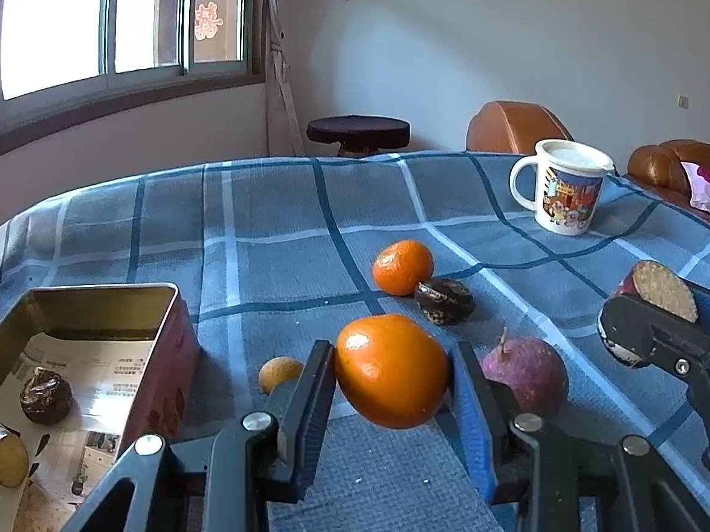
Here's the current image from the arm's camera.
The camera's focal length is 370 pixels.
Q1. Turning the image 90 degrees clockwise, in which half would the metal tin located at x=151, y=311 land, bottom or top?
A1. top

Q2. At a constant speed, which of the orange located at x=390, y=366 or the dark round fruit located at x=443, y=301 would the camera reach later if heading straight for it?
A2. the dark round fruit

